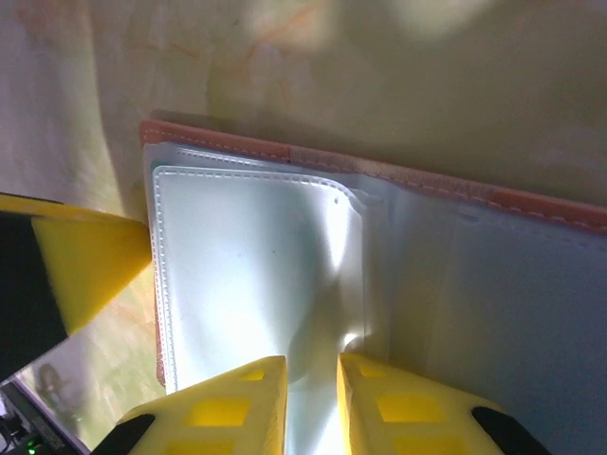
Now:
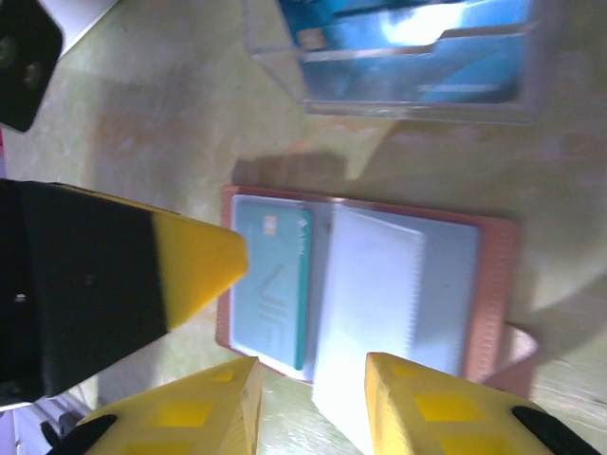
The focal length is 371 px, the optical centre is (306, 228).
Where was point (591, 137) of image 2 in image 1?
out of view
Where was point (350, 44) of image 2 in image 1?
out of view
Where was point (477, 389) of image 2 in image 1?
on the gripper
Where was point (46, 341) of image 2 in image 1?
moved
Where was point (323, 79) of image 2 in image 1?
out of view
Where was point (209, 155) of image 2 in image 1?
[114, 50]
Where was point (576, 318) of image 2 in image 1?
out of view
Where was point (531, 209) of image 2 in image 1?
out of view
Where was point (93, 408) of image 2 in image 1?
[32, 387]
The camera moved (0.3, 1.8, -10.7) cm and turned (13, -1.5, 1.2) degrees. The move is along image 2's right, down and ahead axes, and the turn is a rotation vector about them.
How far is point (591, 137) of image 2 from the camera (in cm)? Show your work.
Same point in image 1: out of view, so can't triangulate
Depth ≈ 12.3 cm
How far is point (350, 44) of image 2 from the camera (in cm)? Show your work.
Same point in image 1: out of view, so can't triangulate
Depth ≈ 14.3 cm
